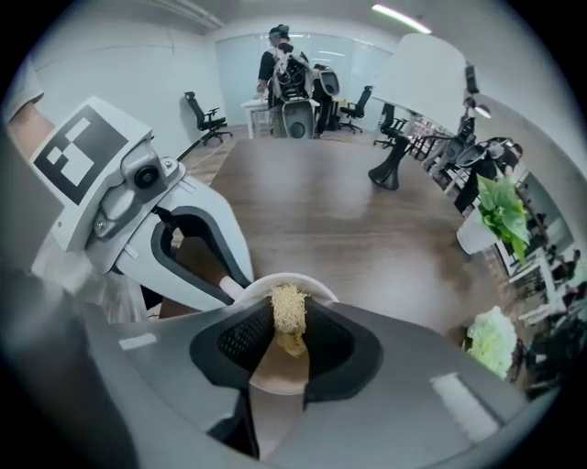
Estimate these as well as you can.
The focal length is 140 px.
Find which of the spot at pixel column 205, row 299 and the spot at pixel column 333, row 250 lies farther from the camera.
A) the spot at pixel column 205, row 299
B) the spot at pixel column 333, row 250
B
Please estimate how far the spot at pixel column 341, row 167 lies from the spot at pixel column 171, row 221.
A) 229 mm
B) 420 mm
B
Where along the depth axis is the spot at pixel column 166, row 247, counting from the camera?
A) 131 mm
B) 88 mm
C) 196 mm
B
